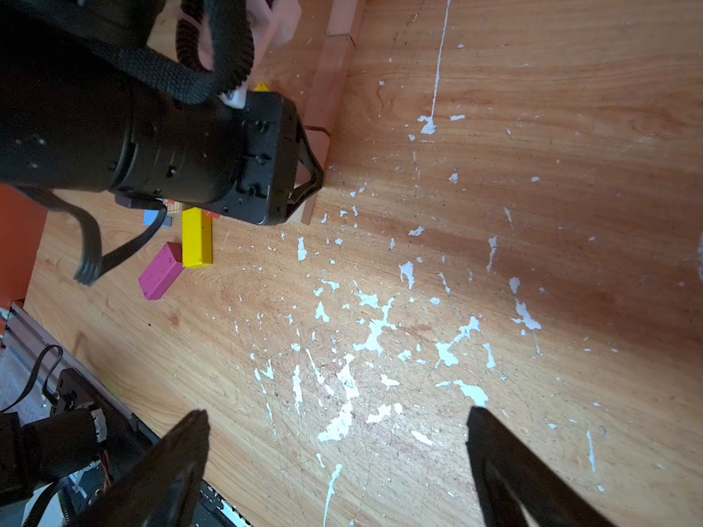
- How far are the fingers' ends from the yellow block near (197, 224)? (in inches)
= 10.7
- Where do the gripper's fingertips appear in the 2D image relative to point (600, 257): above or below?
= Below.
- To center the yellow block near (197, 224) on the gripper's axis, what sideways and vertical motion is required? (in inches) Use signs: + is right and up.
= (-5.9, -0.8)
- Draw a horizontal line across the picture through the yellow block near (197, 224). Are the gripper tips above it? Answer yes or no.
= No.
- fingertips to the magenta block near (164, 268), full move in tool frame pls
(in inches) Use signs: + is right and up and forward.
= (-7.6, -2.6, 8.6)
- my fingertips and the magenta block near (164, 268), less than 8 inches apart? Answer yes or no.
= No.
